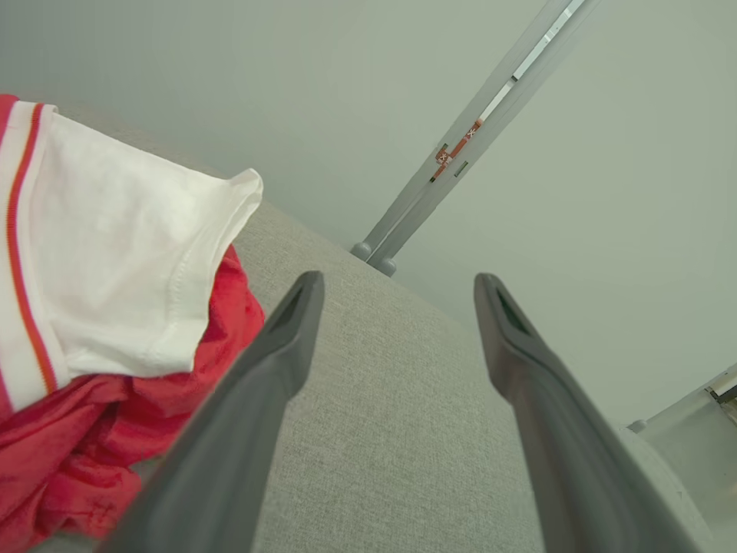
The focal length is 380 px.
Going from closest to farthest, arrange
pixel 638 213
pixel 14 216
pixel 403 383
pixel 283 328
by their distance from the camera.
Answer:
1. pixel 283 328
2. pixel 14 216
3. pixel 403 383
4. pixel 638 213

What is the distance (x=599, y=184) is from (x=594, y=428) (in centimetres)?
80.3

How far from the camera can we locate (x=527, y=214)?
75.6 cm

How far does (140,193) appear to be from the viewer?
0.188 meters

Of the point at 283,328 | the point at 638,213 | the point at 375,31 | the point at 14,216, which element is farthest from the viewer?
the point at 638,213

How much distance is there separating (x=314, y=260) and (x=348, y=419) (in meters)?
0.182

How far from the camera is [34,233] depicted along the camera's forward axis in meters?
0.170

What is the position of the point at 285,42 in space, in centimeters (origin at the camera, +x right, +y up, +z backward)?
(-13.9, 39.5, -61.8)

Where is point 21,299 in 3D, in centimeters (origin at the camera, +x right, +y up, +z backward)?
(-14.5, -1.0, -15.7)

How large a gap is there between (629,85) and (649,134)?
4.14 inches

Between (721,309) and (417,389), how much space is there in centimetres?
97.2

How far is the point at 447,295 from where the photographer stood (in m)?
0.874

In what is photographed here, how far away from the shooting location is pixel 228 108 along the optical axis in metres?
0.679

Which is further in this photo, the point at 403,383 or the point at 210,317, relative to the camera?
the point at 403,383

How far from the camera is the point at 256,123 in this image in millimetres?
691

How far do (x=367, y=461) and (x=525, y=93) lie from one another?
650mm

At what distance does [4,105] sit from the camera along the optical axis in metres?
0.183

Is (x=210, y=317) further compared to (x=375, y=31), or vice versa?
(x=375, y=31)

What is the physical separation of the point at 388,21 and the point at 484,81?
19.2cm

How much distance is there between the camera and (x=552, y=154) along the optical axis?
69.0cm

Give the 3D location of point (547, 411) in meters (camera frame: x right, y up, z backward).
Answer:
(0.033, -0.025, -0.068)

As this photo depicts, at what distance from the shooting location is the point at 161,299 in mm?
166

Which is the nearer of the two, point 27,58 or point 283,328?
point 283,328
